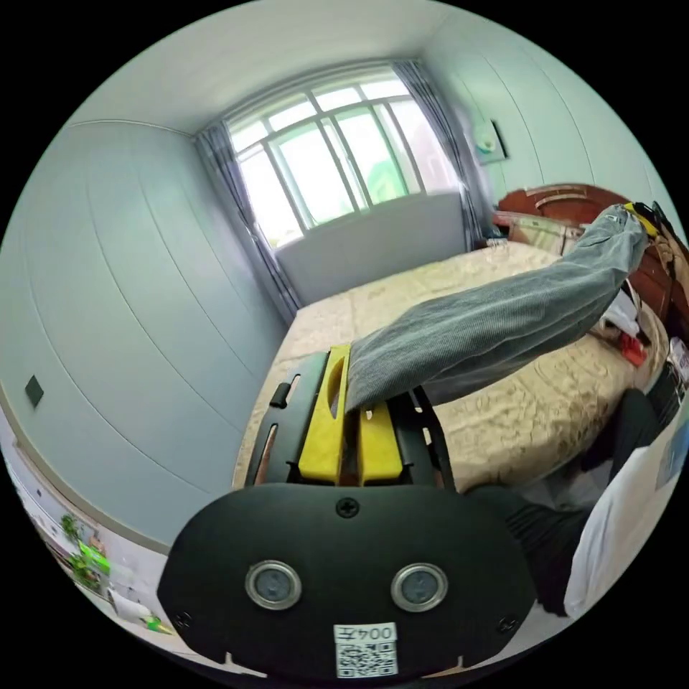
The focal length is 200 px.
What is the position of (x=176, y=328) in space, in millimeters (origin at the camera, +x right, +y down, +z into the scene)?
(-1094, -140, 1035)

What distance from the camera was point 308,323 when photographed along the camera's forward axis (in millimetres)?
1631

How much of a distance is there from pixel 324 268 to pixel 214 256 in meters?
1.271

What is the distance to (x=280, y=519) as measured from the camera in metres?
0.042

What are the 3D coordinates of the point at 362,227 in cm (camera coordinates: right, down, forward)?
(19.1, -142.5, 211.0)

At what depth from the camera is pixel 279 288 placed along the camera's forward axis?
7.836ft

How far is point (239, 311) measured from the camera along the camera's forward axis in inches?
70.45

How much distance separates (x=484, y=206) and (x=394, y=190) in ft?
3.914

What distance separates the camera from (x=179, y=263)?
44.40 inches

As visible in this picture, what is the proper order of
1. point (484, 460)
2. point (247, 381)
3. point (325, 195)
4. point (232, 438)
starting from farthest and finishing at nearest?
point (325, 195), point (247, 381), point (232, 438), point (484, 460)

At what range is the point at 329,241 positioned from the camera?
86.27 inches

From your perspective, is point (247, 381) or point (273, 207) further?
point (273, 207)

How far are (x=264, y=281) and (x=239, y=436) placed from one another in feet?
6.059

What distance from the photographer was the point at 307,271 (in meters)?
2.378

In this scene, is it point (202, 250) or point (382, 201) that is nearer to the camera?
point (202, 250)

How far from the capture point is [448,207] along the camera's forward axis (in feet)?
6.373

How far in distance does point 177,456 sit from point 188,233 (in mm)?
1682

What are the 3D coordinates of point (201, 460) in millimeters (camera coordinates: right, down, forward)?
(-846, 646, 896)

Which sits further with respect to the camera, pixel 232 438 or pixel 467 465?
pixel 232 438

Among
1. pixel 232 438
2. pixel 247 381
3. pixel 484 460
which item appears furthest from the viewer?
pixel 247 381

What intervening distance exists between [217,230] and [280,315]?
1324 mm

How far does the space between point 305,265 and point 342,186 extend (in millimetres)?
1081

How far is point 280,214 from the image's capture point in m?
2.082
